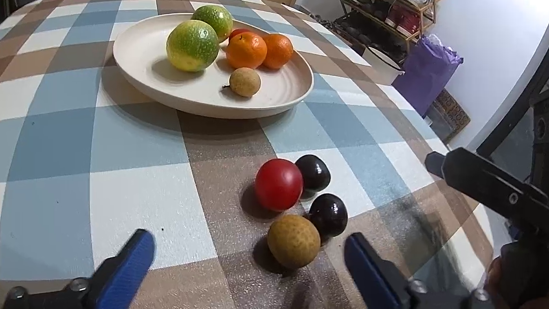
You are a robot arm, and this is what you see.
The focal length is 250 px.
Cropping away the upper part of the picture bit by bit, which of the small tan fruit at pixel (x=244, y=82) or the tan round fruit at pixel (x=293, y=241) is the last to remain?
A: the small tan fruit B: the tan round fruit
B: the tan round fruit
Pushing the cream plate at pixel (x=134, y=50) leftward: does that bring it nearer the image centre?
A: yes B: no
B: no
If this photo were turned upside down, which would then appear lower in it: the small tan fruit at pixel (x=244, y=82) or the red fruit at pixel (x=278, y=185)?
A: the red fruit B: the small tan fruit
B: the small tan fruit
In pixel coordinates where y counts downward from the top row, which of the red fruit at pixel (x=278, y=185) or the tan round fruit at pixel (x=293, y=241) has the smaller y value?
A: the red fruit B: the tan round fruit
A: the red fruit
